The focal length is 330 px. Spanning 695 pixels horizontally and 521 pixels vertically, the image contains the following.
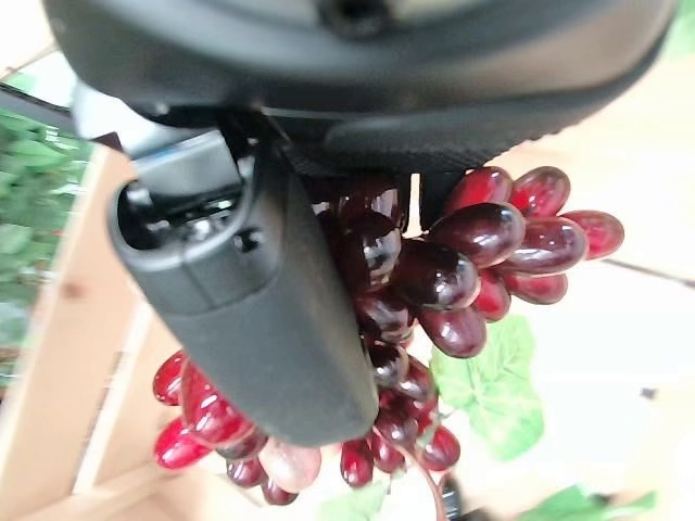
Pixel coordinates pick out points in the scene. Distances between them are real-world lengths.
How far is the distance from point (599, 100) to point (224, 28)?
0.057 m

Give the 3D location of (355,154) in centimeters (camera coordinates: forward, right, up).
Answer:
(7.1, 0.2, 2.5)

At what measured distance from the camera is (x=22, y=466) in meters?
0.206

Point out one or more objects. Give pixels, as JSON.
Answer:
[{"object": "broad smooth black thumb cover", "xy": [270, 315]}]

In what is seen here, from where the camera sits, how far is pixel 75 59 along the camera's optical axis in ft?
0.137

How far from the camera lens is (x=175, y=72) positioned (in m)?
0.042

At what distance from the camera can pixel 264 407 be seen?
6.7 cm

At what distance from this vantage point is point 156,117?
0.158 feet

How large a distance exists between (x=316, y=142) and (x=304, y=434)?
2.51 inches

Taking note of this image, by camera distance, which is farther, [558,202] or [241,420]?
[558,202]

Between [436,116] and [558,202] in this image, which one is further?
[558,202]

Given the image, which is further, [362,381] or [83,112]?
[362,381]

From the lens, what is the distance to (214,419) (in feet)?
0.260

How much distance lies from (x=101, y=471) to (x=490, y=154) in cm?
34.0

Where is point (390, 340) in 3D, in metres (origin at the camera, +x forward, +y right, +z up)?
(0.093, 0.013, -0.020)

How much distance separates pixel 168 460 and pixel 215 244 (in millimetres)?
90

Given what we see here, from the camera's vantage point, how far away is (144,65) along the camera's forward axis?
4.1 centimetres

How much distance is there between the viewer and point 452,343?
0.312 feet
